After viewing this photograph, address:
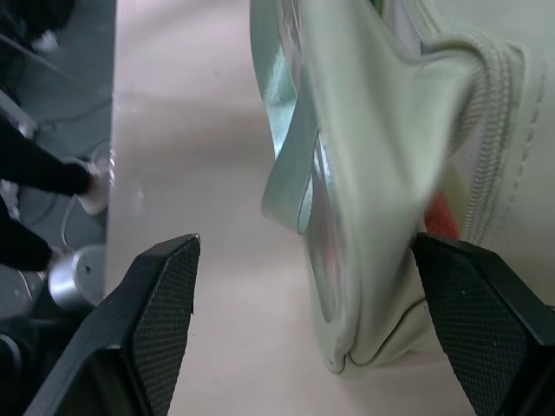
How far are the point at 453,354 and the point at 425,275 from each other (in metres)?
0.019

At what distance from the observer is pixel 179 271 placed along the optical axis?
8.4 centimetres

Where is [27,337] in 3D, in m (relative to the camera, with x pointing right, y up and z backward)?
(-0.221, -0.116, -0.303)

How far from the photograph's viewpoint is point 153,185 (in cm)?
27.0

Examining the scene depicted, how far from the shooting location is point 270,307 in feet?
0.653

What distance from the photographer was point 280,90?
0.603ft

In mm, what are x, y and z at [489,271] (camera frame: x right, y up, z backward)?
(45, -13, -71)

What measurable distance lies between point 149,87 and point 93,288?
0.720ft

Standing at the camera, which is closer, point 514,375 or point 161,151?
point 514,375

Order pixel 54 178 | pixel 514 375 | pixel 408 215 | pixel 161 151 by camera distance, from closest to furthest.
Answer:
pixel 514 375
pixel 408 215
pixel 161 151
pixel 54 178

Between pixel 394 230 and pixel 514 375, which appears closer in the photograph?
pixel 514 375

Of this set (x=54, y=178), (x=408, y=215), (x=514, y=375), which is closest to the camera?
(x=514, y=375)

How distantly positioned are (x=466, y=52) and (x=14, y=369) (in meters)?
0.368

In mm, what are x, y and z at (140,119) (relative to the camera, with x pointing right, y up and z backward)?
(-126, 84, -321)

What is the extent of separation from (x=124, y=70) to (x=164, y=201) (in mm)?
202

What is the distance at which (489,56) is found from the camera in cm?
7.3

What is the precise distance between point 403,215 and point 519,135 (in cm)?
3.0

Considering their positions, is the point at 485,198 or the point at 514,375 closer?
the point at 514,375

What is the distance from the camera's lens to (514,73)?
7.1 centimetres

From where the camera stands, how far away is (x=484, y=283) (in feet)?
0.226

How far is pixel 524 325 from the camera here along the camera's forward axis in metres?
0.059

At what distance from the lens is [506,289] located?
0.067 meters
